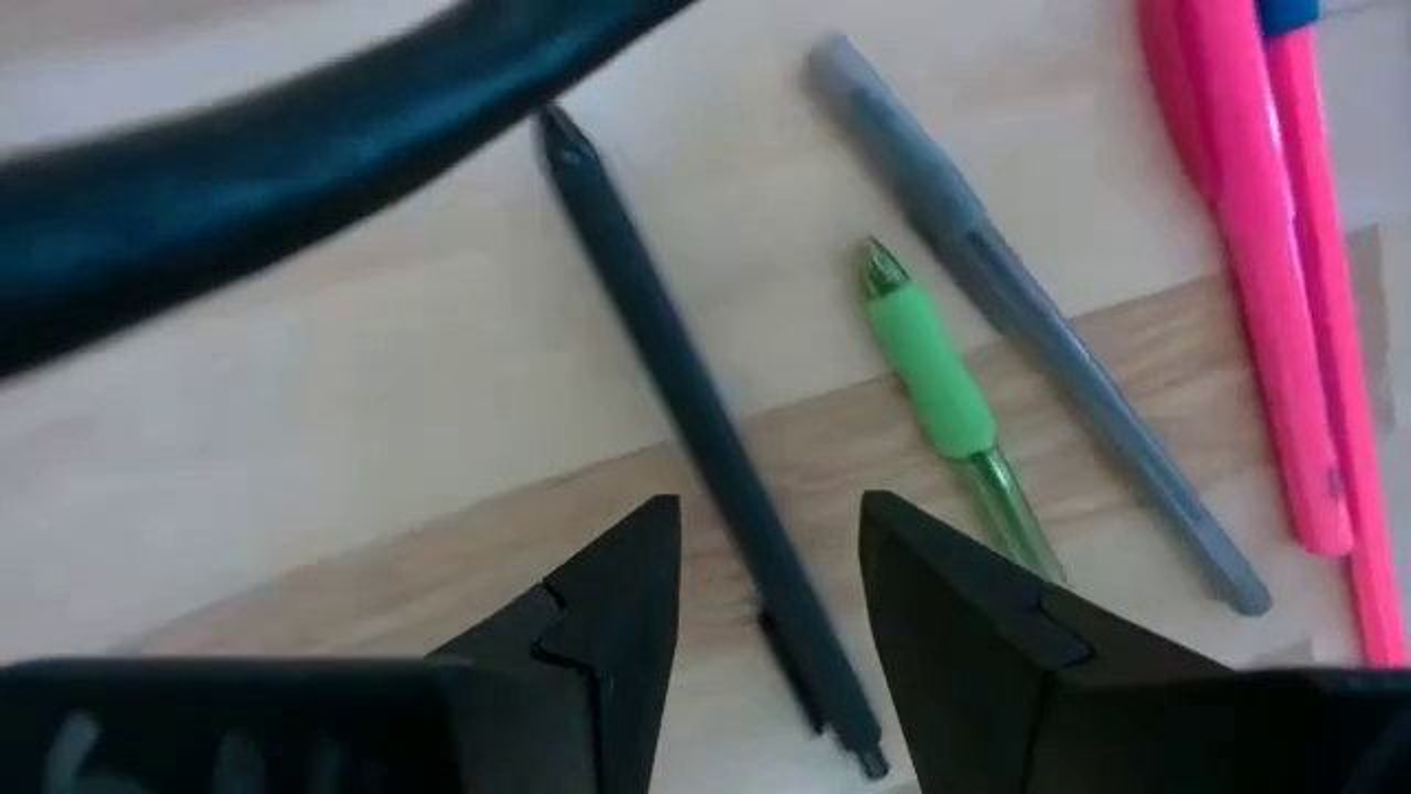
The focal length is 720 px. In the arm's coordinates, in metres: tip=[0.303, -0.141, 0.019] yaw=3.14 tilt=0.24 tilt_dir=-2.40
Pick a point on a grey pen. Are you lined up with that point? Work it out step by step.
Grey pen: pixel (1026, 320)
Where the gripper would land: (737, 477)
Gap right in the image ≈ 0.059 m
Gap up in the image ≈ 0.029 m
Image right, in the arm's axes = (cos(yaw), sin(yaw)) = (cos(3.14), sin(3.14)) = (-1.000, 0.002)
Image up, in the arm's axes = (-sin(yaw), cos(yaw)) = (-0.002, -1.000)
Move = gap right * image right + gap up * image up = 0.059 * (-1.000, 0.002) + 0.029 * (-0.002, -1.000) = (-0.059, -0.029) m
Target = tip + move = (0.303, -0.141) + (-0.059, -0.029) = (0.244, -0.170) m
Distance to move = sqrt((-0.059)^2 + (-0.029)^2) = 0.066 m
Lined up (within 0.02 m)? 0.066 >= 0.02, so no
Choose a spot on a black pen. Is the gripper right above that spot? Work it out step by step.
Black pen: pixel (695, 431)
Where the gripper would land: (737, 477)
Gap right in the image ≈ -0.008 m
Gap up in the image ≈ 0.009 m
Image right, in the arm's axes = (cos(yaw), sin(yaw)) = (cos(3.14), sin(3.14)) = (-1.000, 0.002)
Image up, in the arm's axes = (-sin(yaw), cos(yaw)) = (-0.002, -1.000)
Move = gap right * image right + gap up * image up = -0.008 * (-1.000, 0.002) + 0.009 * (-0.002, -1.000) = (0.008, -0.009) m
Target = tip + move = (0.303, -0.141) + (0.008, -0.009) = (0.311, -0.150) m
Distance to move = sqrt(0.008^2 + (-0.009)^2) = 0.012 m
Lined up (within 0.02 m)? 0.012 < 0.02, so yes
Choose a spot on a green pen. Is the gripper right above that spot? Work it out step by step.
Green pen: pixel (940, 387)
Where the gripper would land: (737, 477)
Gap right in the image ≈ 0.038 m
Gap up in the image ≈ 0.017 m
Image right, in the arm's axes = (cos(yaw), sin(yaw)) = (cos(3.14), sin(3.14)) = (-1.000, 0.002)
Image up, in the arm's axes = (-sin(yaw), cos(yaw)) = (-0.002, -1.000)
Move = gap right * image right + gap up * image up = 0.038 * (-1.000, 0.002) + 0.017 * (-0.002, -1.000) = (-0.038, -0.017) m
Target = tip + move = (0.303, -0.141) + (-0.038, -0.017) = (0.265, -0.158) m
Distance to move = sqrt((-0.038)^2 + (-0.017)^2) = 0.042 m
Lined up (within 0.02 m)? 0.042 >= 0.02, so no
